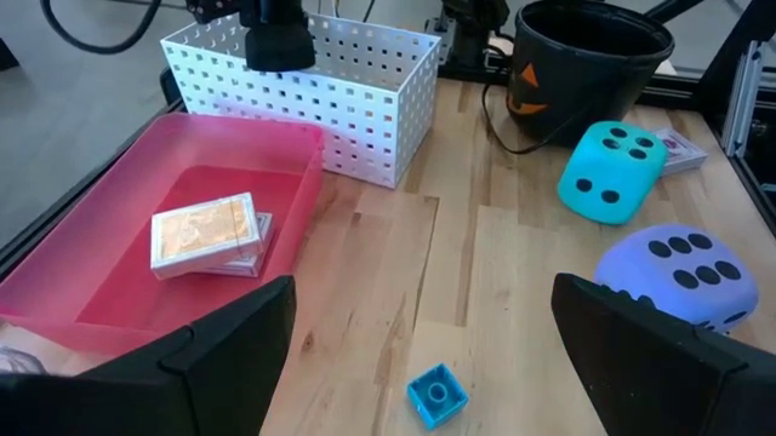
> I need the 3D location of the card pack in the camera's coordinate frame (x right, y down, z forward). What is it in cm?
(-16.4, 1.4, 34.7)
